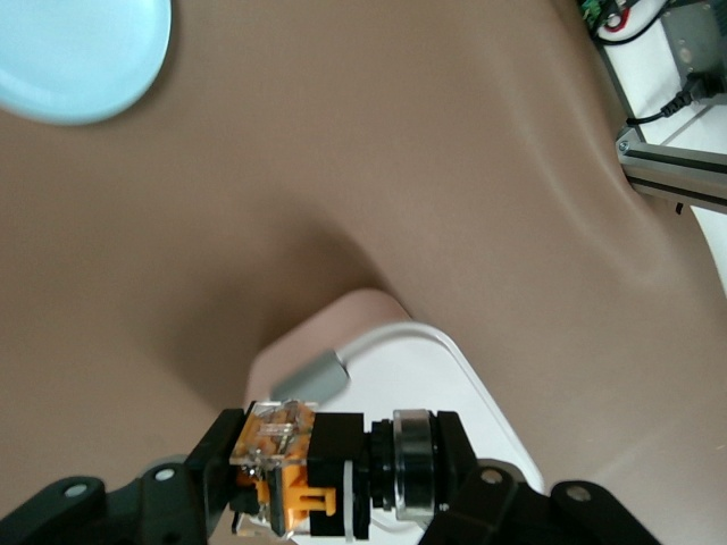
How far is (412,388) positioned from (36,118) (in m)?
0.401

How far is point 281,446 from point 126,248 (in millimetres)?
377

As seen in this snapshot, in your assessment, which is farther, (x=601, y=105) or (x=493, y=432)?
(x=601, y=105)

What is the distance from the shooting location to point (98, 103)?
0.372 m

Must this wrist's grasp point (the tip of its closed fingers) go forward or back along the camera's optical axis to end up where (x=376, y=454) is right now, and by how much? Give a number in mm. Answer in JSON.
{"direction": "back", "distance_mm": 31}

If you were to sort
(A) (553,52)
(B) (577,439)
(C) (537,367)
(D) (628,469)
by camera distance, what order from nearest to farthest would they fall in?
(A) (553,52)
(C) (537,367)
(B) (577,439)
(D) (628,469)

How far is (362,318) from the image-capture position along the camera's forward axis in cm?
41.8

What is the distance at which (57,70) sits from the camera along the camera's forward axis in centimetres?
36.3

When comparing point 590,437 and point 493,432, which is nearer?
point 493,432

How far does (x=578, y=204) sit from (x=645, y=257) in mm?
141

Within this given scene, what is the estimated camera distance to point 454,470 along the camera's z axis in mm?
120

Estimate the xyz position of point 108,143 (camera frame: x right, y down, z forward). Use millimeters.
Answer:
(-235, -121, 397)

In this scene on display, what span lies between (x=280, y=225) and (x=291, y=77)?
5.62 inches

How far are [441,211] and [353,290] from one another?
0.434ft

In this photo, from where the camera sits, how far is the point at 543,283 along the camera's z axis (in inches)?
22.01

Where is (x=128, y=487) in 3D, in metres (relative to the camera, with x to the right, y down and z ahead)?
(-0.062, 0.055, 0.113)

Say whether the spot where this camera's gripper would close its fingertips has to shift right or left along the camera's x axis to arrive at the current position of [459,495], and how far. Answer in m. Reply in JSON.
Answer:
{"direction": "right", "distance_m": 0.032}

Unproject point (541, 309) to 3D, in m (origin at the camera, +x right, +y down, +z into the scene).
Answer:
(0.228, 0.042, 0.575)

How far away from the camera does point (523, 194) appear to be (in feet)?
1.659

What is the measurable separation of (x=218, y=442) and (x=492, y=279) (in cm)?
45.7

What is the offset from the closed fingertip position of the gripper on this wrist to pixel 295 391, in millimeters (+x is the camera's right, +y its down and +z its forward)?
(-47, 29, 190)

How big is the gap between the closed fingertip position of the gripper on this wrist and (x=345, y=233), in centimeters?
33.2

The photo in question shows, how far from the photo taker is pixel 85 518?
0.325ft

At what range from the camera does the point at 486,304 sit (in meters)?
0.553

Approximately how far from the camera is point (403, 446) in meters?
0.134

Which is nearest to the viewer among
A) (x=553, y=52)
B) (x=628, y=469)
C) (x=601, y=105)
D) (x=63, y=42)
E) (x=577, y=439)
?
(x=63, y=42)

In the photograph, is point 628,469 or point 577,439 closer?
point 577,439
